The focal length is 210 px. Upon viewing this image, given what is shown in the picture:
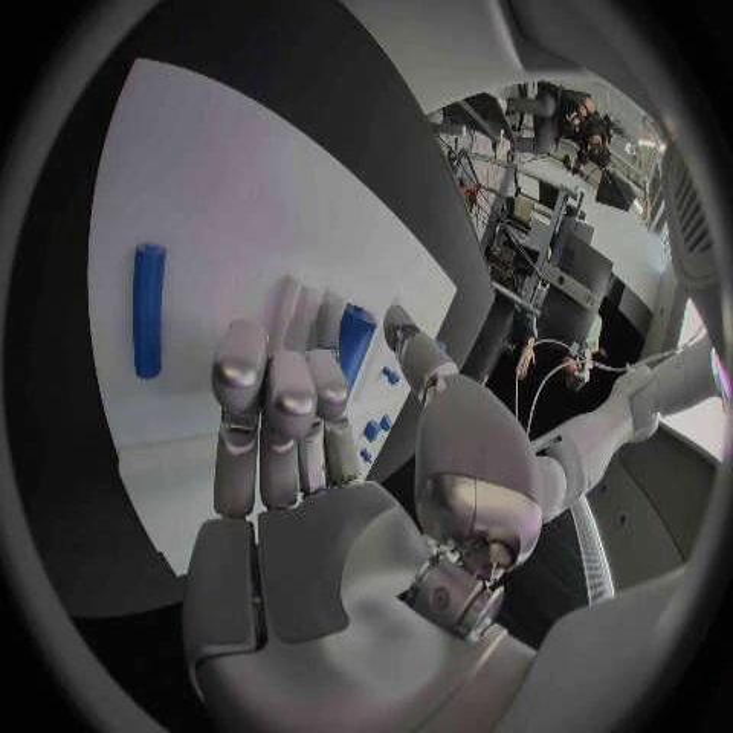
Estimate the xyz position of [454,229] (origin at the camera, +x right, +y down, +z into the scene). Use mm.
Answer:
(117, -136, 219)

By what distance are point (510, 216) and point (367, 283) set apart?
4.456 ft

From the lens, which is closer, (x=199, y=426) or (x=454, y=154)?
(x=199, y=426)

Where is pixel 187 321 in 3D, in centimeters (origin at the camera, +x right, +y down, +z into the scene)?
(-9.4, -1.9, 8.5)

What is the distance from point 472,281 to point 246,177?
38.2 centimetres

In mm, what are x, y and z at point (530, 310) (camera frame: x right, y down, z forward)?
(922, -238, 870)

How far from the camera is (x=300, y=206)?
0.329ft

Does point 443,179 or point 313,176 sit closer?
point 313,176

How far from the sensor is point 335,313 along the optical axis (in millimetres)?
156

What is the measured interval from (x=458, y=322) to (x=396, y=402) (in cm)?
19.4

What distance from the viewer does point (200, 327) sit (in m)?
0.092

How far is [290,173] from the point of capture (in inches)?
3.43

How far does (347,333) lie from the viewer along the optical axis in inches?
5.57

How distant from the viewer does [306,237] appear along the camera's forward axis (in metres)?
0.112

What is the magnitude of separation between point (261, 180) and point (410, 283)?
0.160 meters

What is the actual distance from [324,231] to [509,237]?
1.375 m

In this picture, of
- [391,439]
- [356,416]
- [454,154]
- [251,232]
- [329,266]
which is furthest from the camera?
[454,154]

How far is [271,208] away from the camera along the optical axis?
9.0cm

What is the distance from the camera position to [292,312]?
130 millimetres

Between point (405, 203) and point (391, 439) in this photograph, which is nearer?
point (405, 203)

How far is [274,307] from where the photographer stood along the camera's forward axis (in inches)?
4.70

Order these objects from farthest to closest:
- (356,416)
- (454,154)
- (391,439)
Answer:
(454,154) > (391,439) > (356,416)

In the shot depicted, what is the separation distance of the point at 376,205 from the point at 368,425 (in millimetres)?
220
